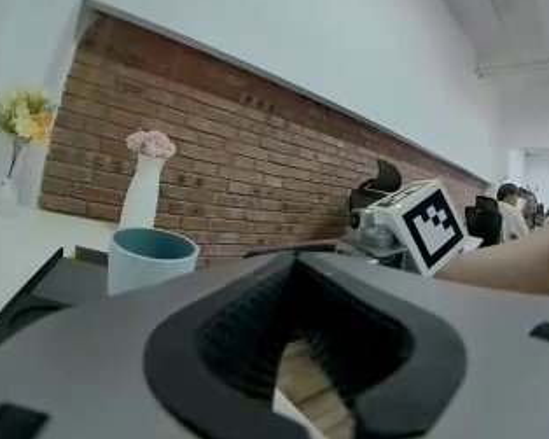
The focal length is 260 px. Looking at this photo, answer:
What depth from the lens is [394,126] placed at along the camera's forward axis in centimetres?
151.3

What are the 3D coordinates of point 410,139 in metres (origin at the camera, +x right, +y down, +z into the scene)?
(0.958, -0.523, 1.654)

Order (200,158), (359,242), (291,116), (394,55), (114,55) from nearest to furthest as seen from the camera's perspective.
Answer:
(359,242), (114,55), (200,158), (291,116), (394,55)

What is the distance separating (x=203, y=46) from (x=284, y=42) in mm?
352

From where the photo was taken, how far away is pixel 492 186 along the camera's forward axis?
11.431ft

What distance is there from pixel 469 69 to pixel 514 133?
1.90m

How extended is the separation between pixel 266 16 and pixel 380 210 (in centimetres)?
101.1

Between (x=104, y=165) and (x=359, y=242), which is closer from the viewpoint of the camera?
(x=359, y=242)

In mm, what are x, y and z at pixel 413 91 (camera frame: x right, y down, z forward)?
(994, -853, 1554)

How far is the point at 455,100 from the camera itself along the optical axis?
80.43 inches

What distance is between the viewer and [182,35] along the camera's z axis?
72.2 centimetres

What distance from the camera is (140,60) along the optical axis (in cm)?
77.3

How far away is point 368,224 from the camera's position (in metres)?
0.24

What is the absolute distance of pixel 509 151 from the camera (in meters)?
3.24

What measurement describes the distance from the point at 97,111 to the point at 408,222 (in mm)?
976

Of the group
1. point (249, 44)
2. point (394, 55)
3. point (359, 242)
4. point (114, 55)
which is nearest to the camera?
point (359, 242)

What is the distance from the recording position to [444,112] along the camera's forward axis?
194.0 centimetres

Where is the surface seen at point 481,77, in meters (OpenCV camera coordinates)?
(2.718, -1.650, 2.478)

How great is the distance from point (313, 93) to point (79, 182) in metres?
1.01

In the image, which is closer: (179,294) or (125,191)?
(179,294)

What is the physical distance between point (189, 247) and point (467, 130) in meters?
3.21

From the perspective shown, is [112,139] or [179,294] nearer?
[179,294]

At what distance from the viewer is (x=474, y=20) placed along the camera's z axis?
1768 mm
